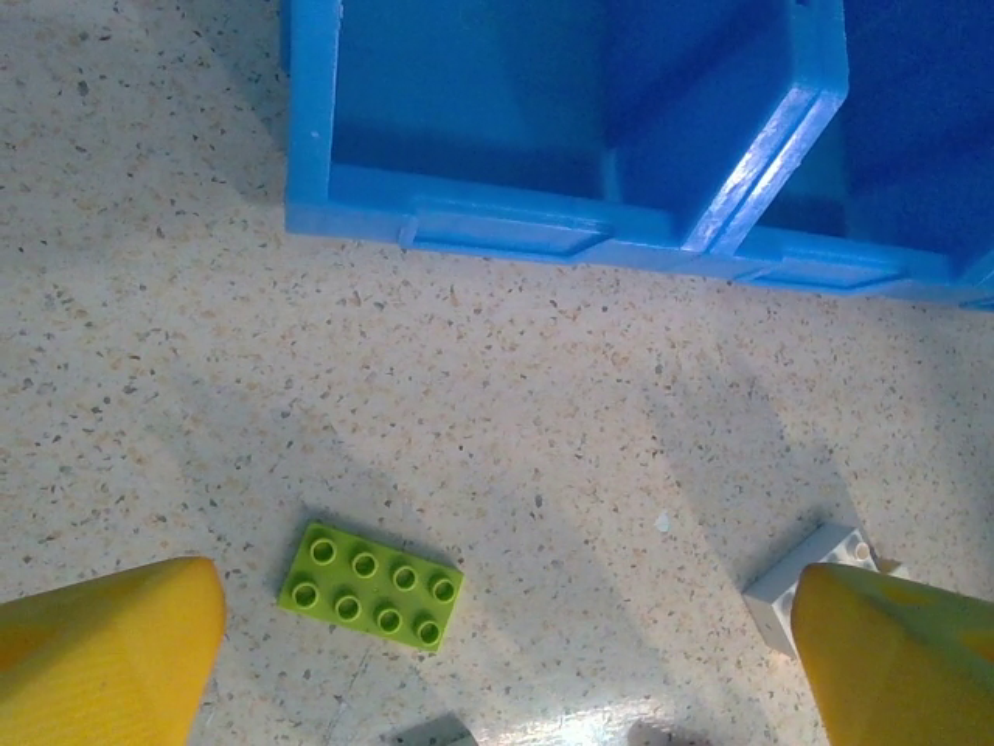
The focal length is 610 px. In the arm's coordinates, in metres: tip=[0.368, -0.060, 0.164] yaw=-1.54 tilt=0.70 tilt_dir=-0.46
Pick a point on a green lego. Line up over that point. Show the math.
Green lego: at (350, 582)
Where the gripper would land: (364, 507)
Gap right in the picture ≈ -0.006 m
Gap up in the picture ≈ -0.026 m
Picture right, in the arm's axes = (cos(yaw), sin(yaw)) = (cos(-1.54), sin(-1.54)) = (0.031, -1.000)
Picture up, in the arm's axes = (-sin(yaw), cos(yaw)) = (1.000, 0.031)
Move = gap right * picture right + gap up * picture up = -0.006 * (0.031, -1.000) + (-0.026) * (1.000, 0.031) = (-0.026, 0.005) m
Goal = tip + move = (0.368, -0.060) + (-0.026, 0.005) = (0.342, -0.055) m
Length of the move = sqrt((-0.026)^2 + 0.005^2) = 0.026 m
Already lined up (within 0.02 m)? 0.026 >= 0.02, so no
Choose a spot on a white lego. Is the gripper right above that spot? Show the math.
White lego: at (841, 544)
Where the gripper would land: (364, 507)
Gap right in the picture ≈ 0.223 m
Gap up in the picture ≈ -0.023 m
Picture right, in the arm's axes = (cos(yaw), sin(yaw)) = (cos(-1.54), sin(-1.54)) = (0.031, -1.000)
Picture up, in the arm's axes = (-sin(yaw), cos(yaw)) = (1.000, 0.031)
Move = gap right * picture right + gap up * picture up = 0.223 * (0.031, -1.000) + (-0.023) * (1.000, 0.031) = (-0.016, -0.224) m
Goal = tip + move = (0.368, -0.060) + (-0.016, -0.224) = (0.352, -0.284) m
Length of the move = sqrt((-0.016)^2 + (-0.224)^2) = 0.225 m
Lined up (within 0.02 m)? 0.225 >= 0.02, so no
